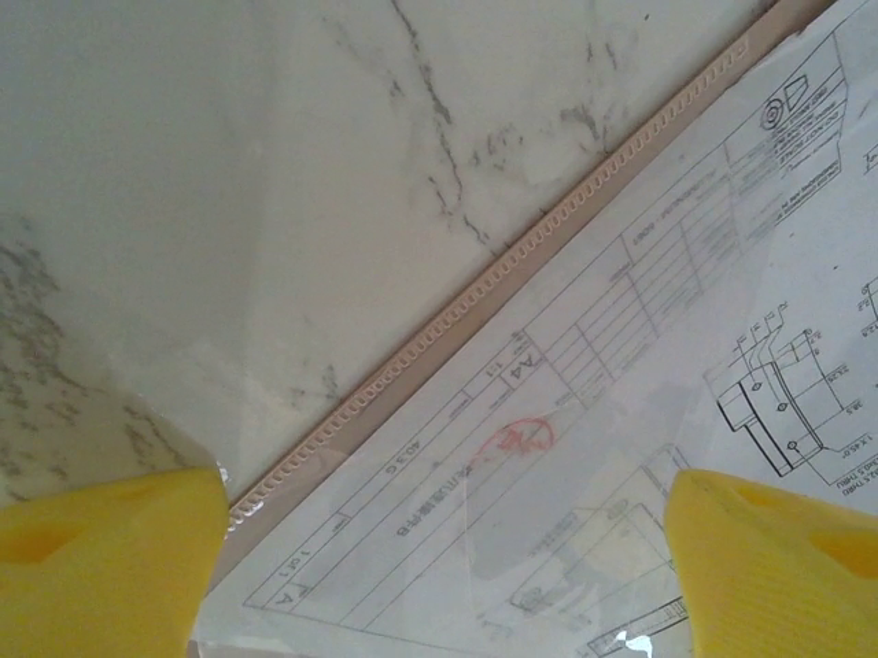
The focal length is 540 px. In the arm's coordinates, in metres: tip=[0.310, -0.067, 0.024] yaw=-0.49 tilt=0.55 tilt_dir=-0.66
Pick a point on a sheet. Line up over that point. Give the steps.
Sheet: at (618, 369)
Spot straight below the gripper: (405, 441)
Gap right in the picture ≈ 0.057 m
Gap up in the picture ≈ -0.003 m
Picture right, in the arm's axes = (cos(yaw), sin(yaw)) = (cos(-0.49), sin(-0.49)) = (0.882, -0.471)
Picture up, in the arm's axes = (-sin(yaw), cos(yaw)) = (0.471, 0.882)
Move = gap right · picture right + gap up · picture up = 0.057 · (0.882, -0.471) + (-0.003) · (0.471, 0.882) = (0.049, -0.029) m
Target = tip + move = (0.310, -0.067) + (0.049, -0.029) = (0.359, -0.096) m
Distance to move = √(0.049² + (-0.029)²) = 0.057 m
Lined up already (within 0.02 m)? 0.057 ≥ 0.02, so no
